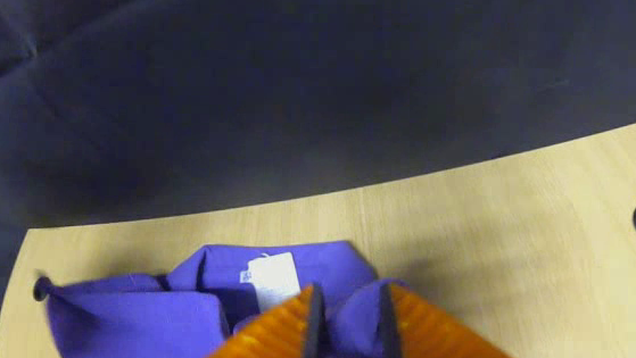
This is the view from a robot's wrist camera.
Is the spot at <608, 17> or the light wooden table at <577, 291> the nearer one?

the spot at <608, 17>

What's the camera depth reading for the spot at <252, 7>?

17.4 centimetres

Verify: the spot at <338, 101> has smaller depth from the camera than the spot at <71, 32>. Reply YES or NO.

NO

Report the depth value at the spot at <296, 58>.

21.6 centimetres

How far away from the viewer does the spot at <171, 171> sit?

34.8 centimetres

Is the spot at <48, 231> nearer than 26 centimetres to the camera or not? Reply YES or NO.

NO

